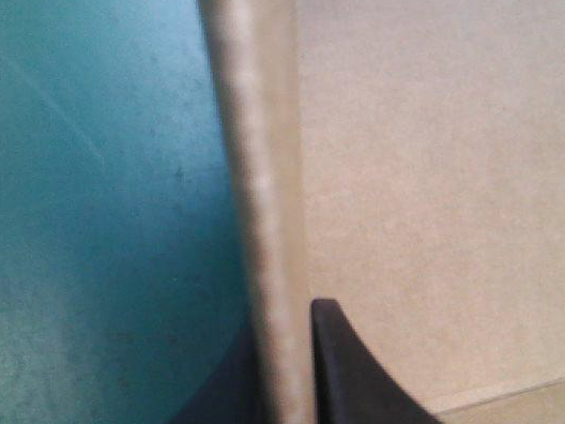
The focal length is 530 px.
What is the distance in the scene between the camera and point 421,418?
0.238ft

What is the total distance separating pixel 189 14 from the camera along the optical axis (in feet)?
0.750

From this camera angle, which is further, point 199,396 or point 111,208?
point 111,208

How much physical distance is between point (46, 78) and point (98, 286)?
0.091 meters

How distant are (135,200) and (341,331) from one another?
0.151 meters

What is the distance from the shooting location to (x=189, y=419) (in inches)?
2.91

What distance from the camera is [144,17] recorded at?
9.04 inches

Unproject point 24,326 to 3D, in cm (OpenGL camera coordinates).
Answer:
(-10.8, -4.8, -22.7)

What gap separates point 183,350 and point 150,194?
69mm

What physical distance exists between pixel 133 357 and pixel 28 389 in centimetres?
4.5

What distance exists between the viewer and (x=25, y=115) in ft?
0.744

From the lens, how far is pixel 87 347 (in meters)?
0.229

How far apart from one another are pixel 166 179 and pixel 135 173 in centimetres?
1.3

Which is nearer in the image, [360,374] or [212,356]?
[360,374]

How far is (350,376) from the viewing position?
84 mm

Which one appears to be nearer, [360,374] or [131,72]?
[360,374]

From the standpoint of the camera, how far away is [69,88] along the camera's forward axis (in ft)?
0.749

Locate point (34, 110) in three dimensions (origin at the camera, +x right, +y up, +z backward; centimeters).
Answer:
(-10.5, 4.3, -22.7)

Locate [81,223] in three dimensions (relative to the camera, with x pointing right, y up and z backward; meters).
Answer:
(-0.085, -0.005, -0.228)

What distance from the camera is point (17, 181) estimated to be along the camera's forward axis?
0.226 meters

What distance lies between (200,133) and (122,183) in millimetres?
40
